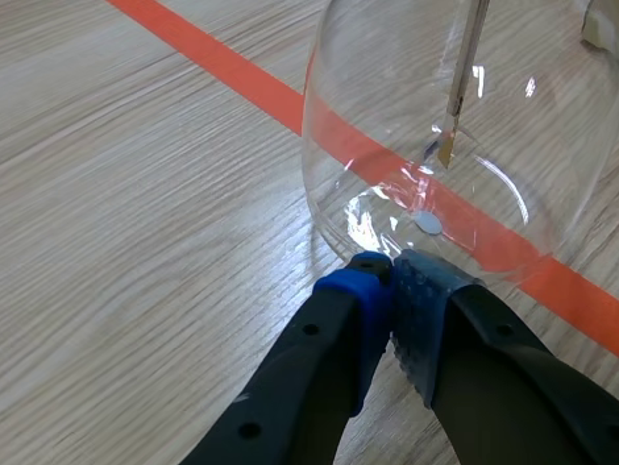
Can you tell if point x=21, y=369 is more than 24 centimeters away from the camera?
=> No
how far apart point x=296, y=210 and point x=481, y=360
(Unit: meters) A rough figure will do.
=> 0.12 meters
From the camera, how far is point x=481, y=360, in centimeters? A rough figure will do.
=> 9 centimeters
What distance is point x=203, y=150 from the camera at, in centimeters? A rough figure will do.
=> 22 centimeters
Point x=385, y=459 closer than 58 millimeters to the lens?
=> No
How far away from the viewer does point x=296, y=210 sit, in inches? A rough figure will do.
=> 8 inches
